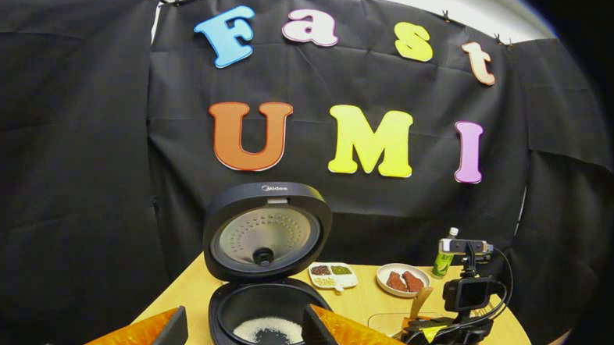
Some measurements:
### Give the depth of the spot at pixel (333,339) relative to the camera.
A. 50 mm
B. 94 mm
B. 94 mm

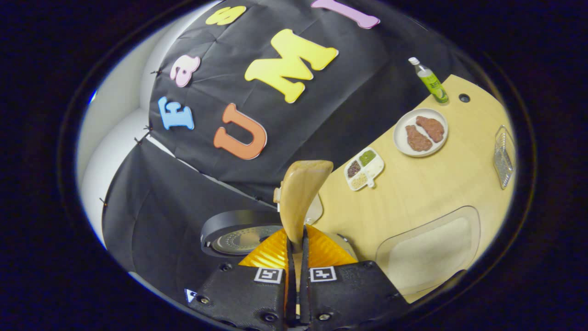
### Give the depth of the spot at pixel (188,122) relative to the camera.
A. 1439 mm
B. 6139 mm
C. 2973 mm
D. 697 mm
D. 697 mm

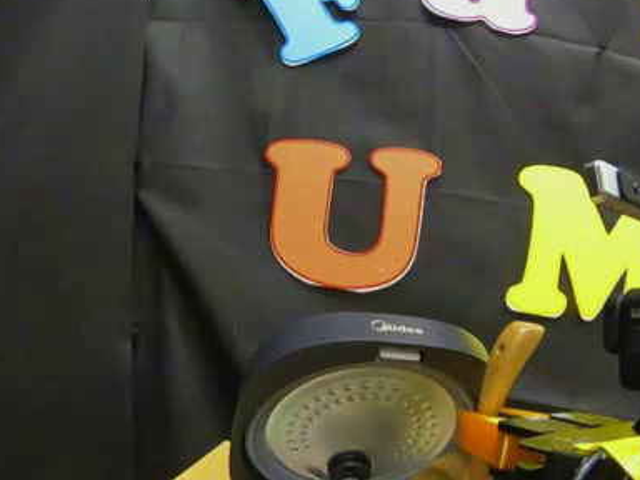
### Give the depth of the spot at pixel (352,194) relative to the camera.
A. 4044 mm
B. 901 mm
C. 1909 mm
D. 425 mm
B. 901 mm

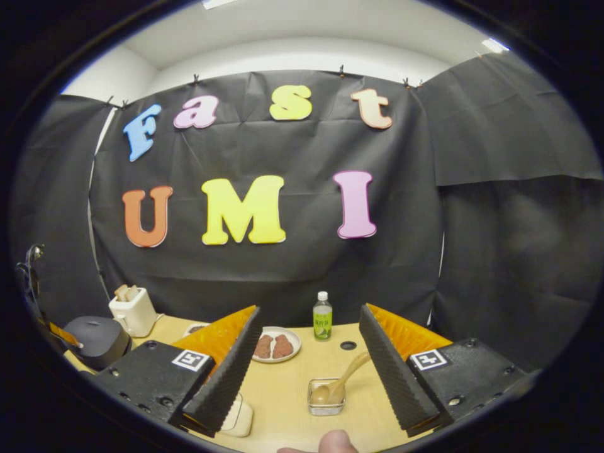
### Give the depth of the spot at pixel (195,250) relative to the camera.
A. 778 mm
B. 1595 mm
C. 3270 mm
A. 778 mm

